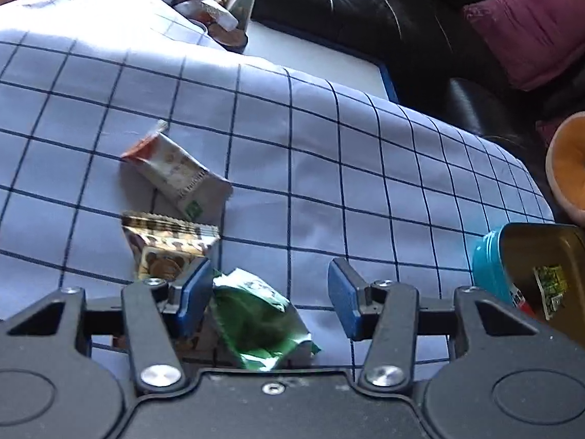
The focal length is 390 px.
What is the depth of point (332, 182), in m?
0.262
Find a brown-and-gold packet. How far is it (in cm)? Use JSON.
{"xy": [163, 246], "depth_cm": 15.5}
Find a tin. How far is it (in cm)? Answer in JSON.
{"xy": [487, 257], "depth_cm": 26.0}
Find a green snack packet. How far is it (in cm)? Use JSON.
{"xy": [261, 313], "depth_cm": 13.2}
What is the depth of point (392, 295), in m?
0.092
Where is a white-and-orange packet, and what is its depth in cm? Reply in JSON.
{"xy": [178, 177], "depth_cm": 20.6}
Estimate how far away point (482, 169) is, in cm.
35.4
